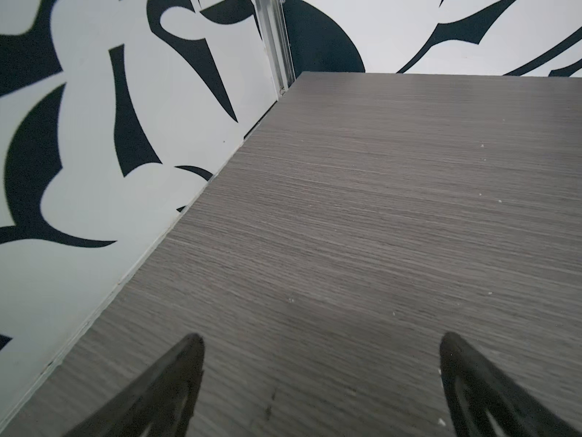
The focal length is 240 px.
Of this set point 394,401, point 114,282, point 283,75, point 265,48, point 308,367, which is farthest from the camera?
point 283,75

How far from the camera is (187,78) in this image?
312 mm

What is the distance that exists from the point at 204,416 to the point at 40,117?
0.236 m

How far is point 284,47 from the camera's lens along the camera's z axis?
0.444 metres

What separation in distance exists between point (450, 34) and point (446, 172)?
248mm

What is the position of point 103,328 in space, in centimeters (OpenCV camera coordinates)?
(-14.5, 8.0, 20.6)

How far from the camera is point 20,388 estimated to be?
213 mm

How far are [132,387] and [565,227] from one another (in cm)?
27.5

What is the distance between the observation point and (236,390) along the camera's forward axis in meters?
0.154

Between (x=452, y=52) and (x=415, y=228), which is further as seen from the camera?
(x=452, y=52)

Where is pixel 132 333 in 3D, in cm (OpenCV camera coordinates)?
(-11.8, 8.1, 19.6)

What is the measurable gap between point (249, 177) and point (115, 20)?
177 mm

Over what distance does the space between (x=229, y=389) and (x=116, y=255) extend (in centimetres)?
19.9

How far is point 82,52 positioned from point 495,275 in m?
0.363

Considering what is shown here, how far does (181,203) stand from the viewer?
340 millimetres

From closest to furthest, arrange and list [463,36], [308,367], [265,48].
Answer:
[308,367] < [463,36] < [265,48]

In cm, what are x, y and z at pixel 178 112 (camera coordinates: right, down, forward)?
(-13.6, -12.2, 31.0)

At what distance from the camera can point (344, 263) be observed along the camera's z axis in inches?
7.55

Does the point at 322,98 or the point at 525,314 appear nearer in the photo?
the point at 525,314

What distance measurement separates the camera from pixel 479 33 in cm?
32.1

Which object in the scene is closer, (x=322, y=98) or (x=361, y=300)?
(x=361, y=300)

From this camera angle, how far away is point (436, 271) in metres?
0.171

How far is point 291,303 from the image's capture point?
18.1 cm
